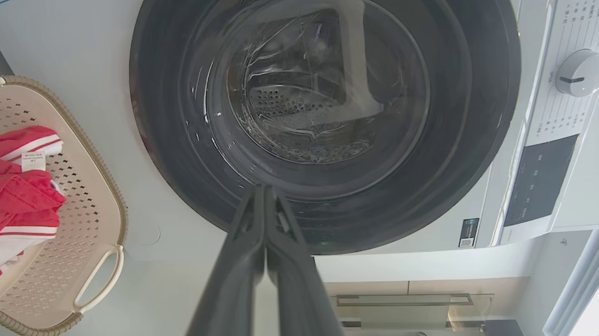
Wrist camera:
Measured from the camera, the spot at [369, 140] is 44.3 centimeters away.
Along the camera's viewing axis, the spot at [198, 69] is 37.9 centimeters out.
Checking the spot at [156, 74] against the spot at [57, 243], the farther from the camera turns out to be the spot at [57, 243].
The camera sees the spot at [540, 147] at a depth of 42.8 centimeters.
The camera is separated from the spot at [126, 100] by 37.5 centimeters.
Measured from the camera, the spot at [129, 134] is 40.1 centimeters away.
